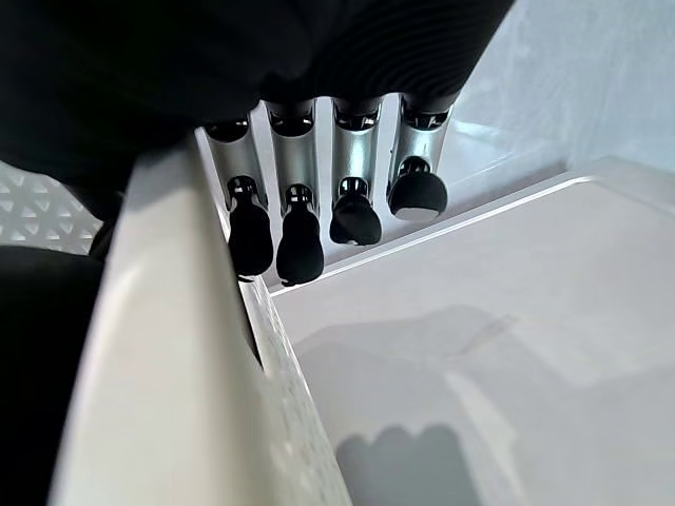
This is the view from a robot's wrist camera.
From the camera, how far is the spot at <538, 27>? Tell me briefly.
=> Roughly 32.2 cm.
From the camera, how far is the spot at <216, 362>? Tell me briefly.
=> Roughly 4.3 cm.
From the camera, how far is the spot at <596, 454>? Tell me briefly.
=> Roughly 12.3 cm.
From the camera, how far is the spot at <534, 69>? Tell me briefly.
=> Roughly 33.5 cm.
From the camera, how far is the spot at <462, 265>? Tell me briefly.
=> Roughly 26.9 cm.
